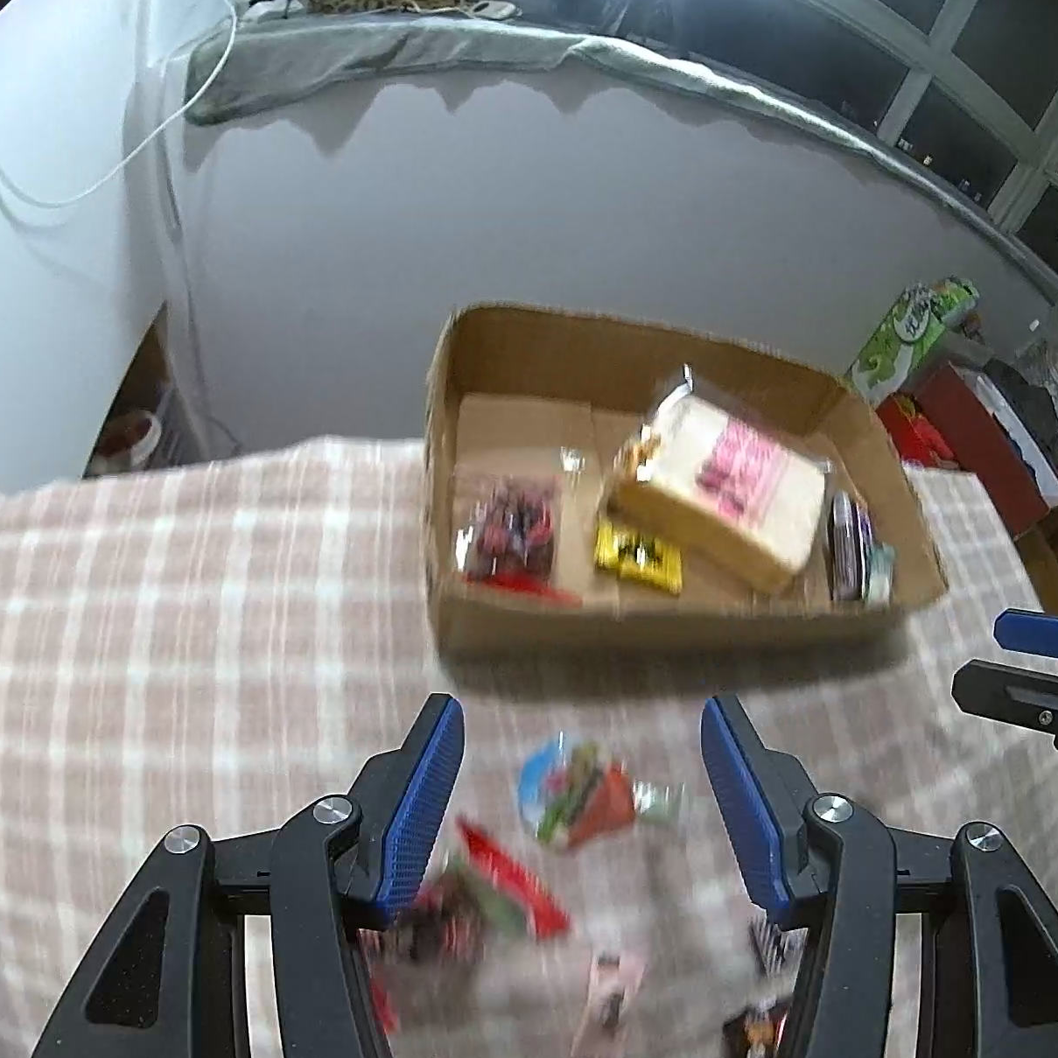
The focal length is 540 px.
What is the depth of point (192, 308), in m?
0.496
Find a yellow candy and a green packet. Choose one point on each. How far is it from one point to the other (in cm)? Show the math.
Yellow candy: at (644, 558), depth: about 25.9 cm
Green packet: at (926, 310), depth: about 69.4 cm
Offset across the image: about 69.2 cm
Depth offset = 69.4 - 25.9 = 43.5 cm
Total distance = sqrt(offset across the image^2 + depth offset^2) = sqrt(69.2^2 + 43.5^2) = 81.7 cm
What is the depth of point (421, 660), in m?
0.221
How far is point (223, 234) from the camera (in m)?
0.432
